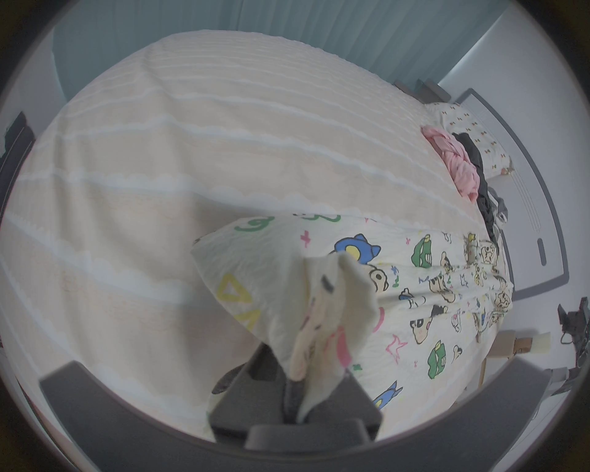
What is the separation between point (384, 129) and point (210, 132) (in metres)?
0.322

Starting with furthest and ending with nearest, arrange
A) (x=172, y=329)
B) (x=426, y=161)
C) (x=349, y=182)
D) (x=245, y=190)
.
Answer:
(x=426, y=161) > (x=349, y=182) > (x=245, y=190) > (x=172, y=329)

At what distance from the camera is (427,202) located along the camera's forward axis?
0.213 m

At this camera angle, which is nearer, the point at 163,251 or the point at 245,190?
the point at 163,251

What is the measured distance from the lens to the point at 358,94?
310 millimetres

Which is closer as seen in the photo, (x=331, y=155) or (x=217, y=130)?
(x=217, y=130)

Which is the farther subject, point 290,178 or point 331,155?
point 331,155

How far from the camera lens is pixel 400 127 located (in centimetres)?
31.0

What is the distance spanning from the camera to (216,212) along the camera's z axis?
0.356 ft

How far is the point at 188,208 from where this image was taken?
10.2cm

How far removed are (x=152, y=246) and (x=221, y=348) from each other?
0.082 meters

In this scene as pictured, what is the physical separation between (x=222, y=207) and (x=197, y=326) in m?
0.084

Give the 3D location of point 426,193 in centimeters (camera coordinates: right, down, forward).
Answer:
(23.2, -7.6, 22.4)

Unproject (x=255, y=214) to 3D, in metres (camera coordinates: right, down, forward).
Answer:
(-0.029, -0.016, 0.118)

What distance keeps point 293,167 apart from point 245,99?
0.133 metres

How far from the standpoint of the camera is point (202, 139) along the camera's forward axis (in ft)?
0.409

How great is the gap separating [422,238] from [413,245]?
0.087 ft

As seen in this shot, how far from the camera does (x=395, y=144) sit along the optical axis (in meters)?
0.250

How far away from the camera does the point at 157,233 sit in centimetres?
9.0

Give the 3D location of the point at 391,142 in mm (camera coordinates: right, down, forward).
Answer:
(182, -176, 245)

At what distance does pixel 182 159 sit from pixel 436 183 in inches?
17.00

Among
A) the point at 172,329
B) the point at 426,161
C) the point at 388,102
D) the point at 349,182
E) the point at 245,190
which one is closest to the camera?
the point at 172,329

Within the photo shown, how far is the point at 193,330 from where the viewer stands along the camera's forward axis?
81mm
